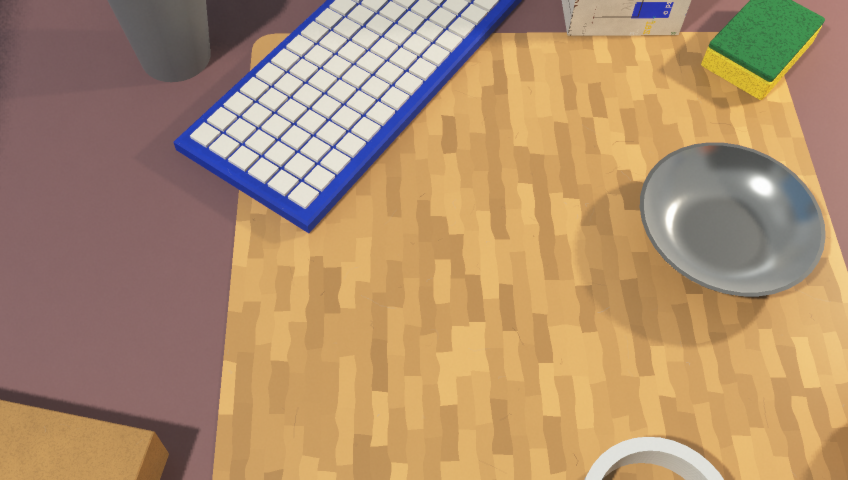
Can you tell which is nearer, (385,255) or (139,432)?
(139,432)

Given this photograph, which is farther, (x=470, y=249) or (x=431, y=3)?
(x=431, y=3)

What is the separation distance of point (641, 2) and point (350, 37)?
0.240 meters

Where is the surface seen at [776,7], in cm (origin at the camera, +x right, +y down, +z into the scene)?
(29.5, -19.5, 75.4)

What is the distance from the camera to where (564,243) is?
65.8cm

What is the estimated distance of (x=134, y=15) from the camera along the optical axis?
65.8 centimetres

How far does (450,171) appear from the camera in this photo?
0.690 meters

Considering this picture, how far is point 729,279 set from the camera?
63.9 centimetres

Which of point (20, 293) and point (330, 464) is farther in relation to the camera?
point (20, 293)

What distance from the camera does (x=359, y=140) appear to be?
682 millimetres

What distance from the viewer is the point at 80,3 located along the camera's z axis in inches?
30.50

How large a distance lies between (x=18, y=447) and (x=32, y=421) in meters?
0.017

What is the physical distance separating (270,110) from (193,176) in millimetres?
78

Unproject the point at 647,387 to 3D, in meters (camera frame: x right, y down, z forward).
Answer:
(0.149, 0.098, 0.600)

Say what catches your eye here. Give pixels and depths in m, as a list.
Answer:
- sponge (762,44): 0.731 m

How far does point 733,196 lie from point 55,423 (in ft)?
1.625

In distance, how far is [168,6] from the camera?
654mm

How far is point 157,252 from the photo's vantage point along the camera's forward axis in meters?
0.646
